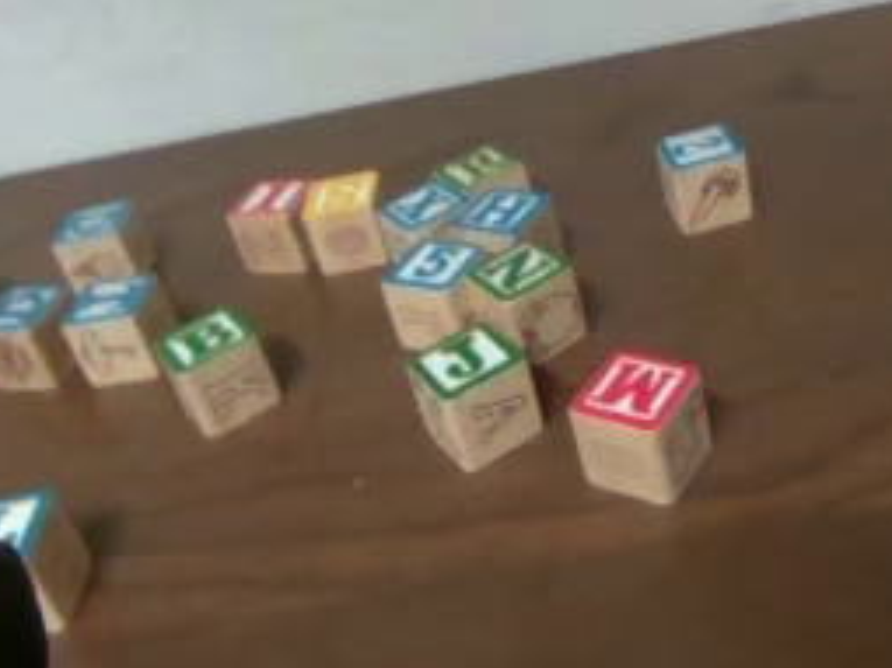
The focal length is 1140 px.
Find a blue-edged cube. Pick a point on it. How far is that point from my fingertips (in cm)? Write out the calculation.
Where the fingertips would meet: at (591, 645), depth ≈ 9.5 cm
Blue-edged cube: at (19, 340), depth ≈ 43.0 cm
Ahead = object depth − fingertip depth = 43.0 − 9.5 = 33.5 cm
Right of the fingertips ≈ -21.9 cm
Down from the fingertips ≈ 0.8 cm
Total distance = √(ahead² + right² + down²) = √(33.5² + (-21.9)² + 0.8²) = 40.0 cm
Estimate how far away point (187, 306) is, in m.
0.481
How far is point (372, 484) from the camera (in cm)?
36.5
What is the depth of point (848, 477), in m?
0.331
